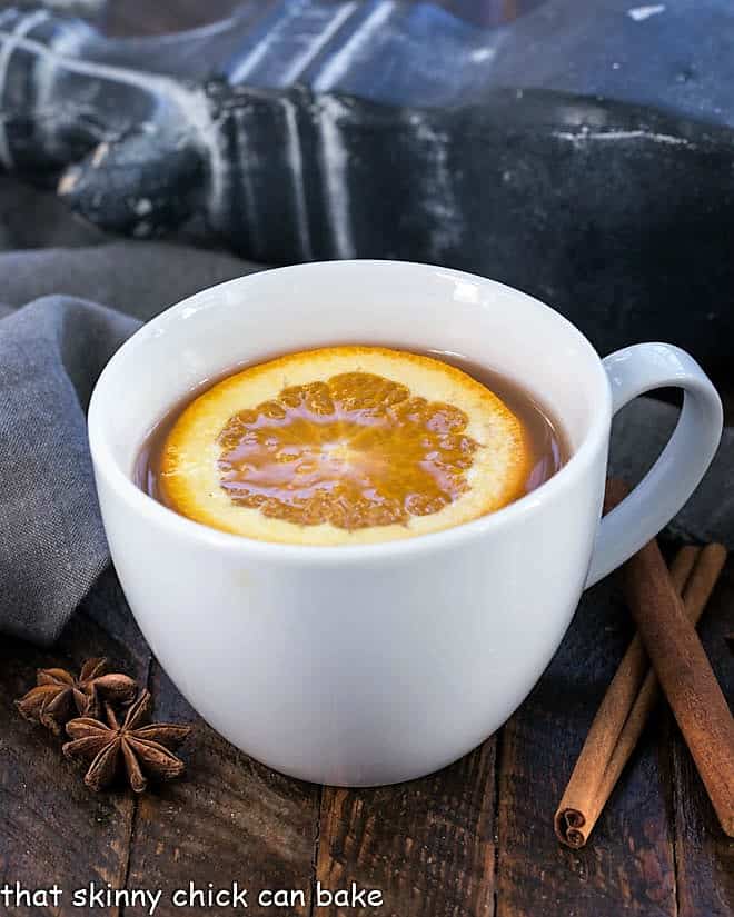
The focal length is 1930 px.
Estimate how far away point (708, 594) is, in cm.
42.7
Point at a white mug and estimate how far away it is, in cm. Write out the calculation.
Pixel: (405, 599)
Endpoints: (142, 630), (707, 381)
Span in pixels = √((707 − 142)² + (630 − 381)²) = 617 px
Real span ≈ 11.6 cm
Depth = focal length × real span / span in pixels = 1930 × 11.6 / 617 = 36.3 cm
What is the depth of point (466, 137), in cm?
51.5
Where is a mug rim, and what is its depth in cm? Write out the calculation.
Pixel: (336, 552)
Endpoints: (91, 455), (607, 432)
Span in pixels = √((607 − 91)² + (455 − 432)²) = 517 px
Real span ≈ 9.1 cm
Depth = focal length × real span / span in pixels = 1930 × 9.1 / 517 = 34.0 cm
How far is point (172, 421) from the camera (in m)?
0.392
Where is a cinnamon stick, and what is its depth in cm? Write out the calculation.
Pixel: (628, 707)
Endpoints: (562, 840), (708, 545)
Span in pixels = √((708 − 562)² + (840 − 545)²) = 329 px
Real span ≈ 6.7 cm
Depth = focal length × real span / span in pixels = 1930 × 6.7 / 329 = 39.3 cm
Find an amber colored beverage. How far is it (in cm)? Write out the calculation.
Pixel: (498, 384)
Endpoints: (145, 444), (552, 420)
Span in pixels = √((552 − 145)² + (444 − 420)²) = 408 px
Real span ≈ 8.2 cm
Depth = focal length × real span / span in pixels = 1930 × 8.2 / 408 = 38.8 cm
